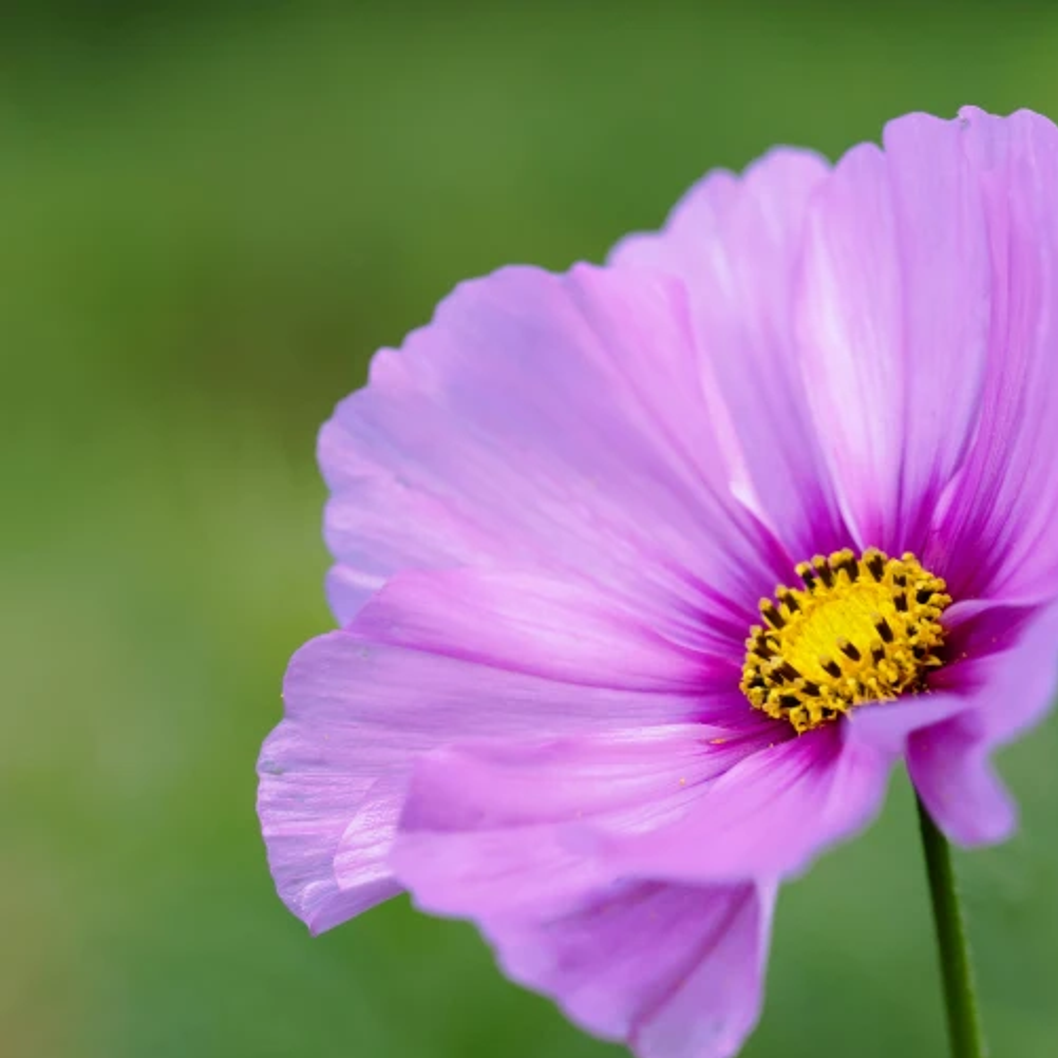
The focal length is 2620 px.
the flower disc florets observed depth (millimeters): 160
depth reading for the cosmos flower at pixel <723, 558> (millimeters): 171
approx. length of the flower disc florets (millimeters): 14
